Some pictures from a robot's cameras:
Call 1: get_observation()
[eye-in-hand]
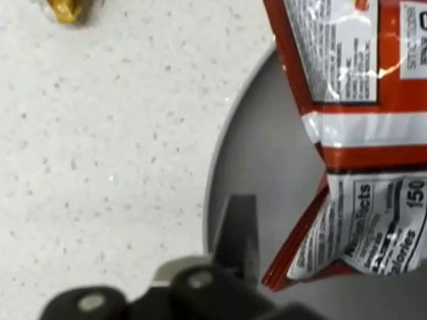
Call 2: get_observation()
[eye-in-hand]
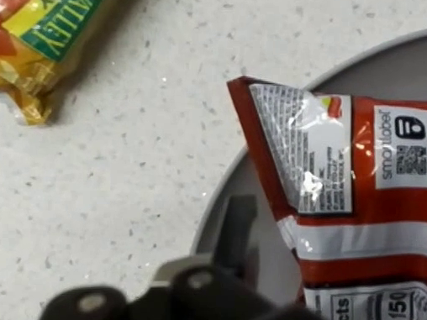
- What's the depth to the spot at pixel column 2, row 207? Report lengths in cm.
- Depth: 28.5 centimeters.
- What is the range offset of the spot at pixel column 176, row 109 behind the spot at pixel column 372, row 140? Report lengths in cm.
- Approximately 6.6 centimeters.
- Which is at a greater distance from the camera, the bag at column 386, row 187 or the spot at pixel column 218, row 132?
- Probably the spot at pixel column 218, row 132.
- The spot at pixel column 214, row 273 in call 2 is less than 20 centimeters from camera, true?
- yes
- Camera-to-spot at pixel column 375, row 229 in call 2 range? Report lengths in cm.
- It's roughly 19.7 centimeters from the lens.
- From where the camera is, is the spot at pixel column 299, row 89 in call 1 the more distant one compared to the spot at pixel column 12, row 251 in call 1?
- no
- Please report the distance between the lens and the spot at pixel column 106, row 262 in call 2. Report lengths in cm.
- Its depth is about 28.3 centimeters.
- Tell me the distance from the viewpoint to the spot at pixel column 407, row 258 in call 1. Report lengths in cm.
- Its depth is about 22.3 centimeters.
